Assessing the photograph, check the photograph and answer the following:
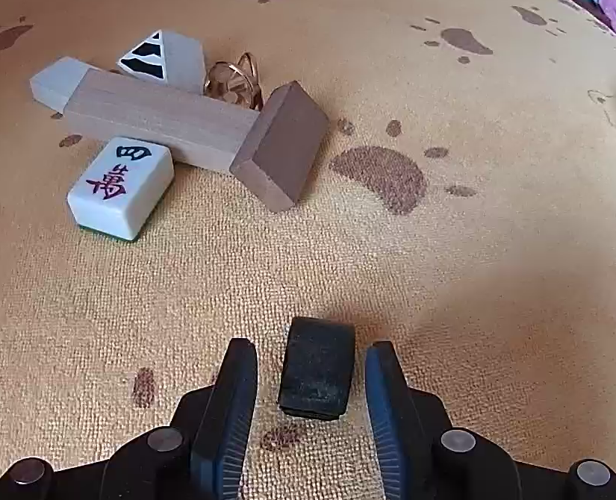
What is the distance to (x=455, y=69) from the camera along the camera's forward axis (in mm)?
275

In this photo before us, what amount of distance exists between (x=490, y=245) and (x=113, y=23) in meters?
0.293

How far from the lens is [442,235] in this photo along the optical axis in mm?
187

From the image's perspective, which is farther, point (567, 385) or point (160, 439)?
point (567, 385)

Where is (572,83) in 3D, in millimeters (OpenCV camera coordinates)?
(202, -126, 293)

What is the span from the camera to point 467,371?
150mm

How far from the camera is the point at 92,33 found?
27.7 cm

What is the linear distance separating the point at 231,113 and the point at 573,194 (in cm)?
17.7

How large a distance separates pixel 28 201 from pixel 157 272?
7.8 cm

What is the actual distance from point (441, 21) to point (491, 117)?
0.132 meters

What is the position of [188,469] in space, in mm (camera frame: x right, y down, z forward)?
(-21, 39, 73)

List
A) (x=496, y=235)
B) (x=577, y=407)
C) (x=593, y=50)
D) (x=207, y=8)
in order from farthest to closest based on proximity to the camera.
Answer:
(x=593, y=50), (x=207, y=8), (x=496, y=235), (x=577, y=407)

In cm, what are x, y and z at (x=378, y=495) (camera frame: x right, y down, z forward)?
(2.1, 7.4, 12.3)

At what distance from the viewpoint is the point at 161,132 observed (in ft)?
0.590

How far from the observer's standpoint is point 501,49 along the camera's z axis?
0.308 meters

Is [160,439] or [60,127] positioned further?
[60,127]

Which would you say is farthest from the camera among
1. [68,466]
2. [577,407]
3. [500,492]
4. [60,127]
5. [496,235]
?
[60,127]

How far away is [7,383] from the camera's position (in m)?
0.130

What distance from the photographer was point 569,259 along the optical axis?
0.606 feet

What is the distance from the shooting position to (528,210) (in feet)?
0.660

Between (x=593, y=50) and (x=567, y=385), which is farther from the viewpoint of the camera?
(x=593, y=50)

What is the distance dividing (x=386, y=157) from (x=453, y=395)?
0.117 m

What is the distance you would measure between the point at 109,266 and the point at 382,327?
0.340 feet
